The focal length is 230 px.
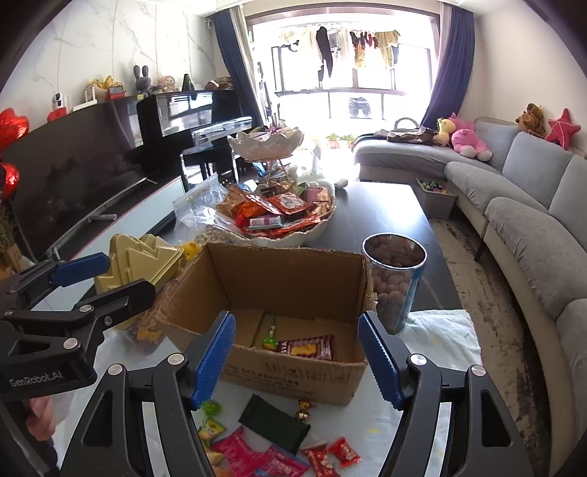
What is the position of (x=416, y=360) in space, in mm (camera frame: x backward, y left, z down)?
(-72, -46, 42)

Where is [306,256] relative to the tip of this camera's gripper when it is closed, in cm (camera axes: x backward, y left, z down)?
(-15.6, -1.1, -3.2)

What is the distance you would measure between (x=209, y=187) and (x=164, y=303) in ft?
1.374

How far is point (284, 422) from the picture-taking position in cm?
21.8

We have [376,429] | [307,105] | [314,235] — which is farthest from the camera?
[307,105]

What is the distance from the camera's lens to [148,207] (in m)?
1.213

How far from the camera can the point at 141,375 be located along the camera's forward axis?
0.204ft

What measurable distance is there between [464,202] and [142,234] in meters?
2.056

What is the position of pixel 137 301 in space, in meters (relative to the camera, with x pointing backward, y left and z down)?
(-0.099, 0.087, 0.027)

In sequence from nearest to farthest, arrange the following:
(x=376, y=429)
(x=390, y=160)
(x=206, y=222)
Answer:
1. (x=376, y=429)
2. (x=206, y=222)
3. (x=390, y=160)

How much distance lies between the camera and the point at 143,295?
103mm

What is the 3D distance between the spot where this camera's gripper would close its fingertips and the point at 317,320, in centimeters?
23.8

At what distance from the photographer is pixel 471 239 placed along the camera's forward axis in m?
1.151

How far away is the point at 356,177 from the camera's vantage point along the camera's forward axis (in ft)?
5.856

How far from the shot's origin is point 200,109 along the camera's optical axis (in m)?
1.714

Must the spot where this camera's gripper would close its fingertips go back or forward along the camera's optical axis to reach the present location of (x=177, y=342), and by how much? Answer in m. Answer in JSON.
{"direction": "forward", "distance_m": 0.098}

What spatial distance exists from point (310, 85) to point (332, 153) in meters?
1.372

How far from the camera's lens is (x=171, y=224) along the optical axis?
1.532 m

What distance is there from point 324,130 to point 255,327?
400.5 cm

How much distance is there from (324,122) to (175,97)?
285.3cm

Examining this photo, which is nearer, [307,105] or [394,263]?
[394,263]

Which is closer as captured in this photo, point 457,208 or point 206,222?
point 206,222

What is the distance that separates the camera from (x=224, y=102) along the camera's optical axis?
6.744 feet

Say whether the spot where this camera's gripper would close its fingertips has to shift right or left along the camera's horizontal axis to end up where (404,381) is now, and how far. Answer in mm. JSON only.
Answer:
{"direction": "right", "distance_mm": 38}

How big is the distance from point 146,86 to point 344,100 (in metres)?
3.249

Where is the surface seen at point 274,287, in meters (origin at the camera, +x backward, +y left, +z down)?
(-0.335, 0.034, 0.051)

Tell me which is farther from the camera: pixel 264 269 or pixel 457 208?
pixel 457 208
